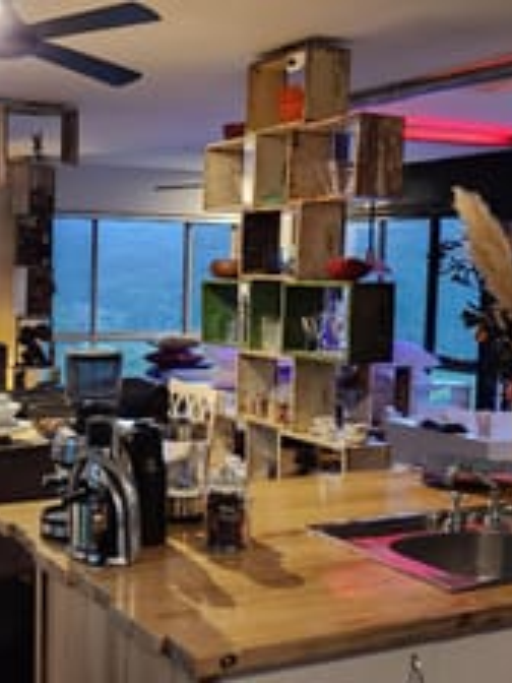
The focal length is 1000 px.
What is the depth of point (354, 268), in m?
4.117
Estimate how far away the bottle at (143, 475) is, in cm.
194.9
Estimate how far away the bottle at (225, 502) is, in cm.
197.9
